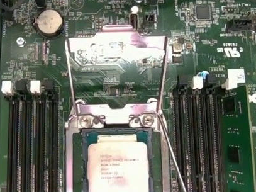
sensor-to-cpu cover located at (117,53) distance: 20 cm.
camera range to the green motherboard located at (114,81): 19 cm.
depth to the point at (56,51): 19 cm.
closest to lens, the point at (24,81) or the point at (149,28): The point at (24,81).
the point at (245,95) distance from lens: 17 cm.
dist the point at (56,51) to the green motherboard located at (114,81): 5 cm.
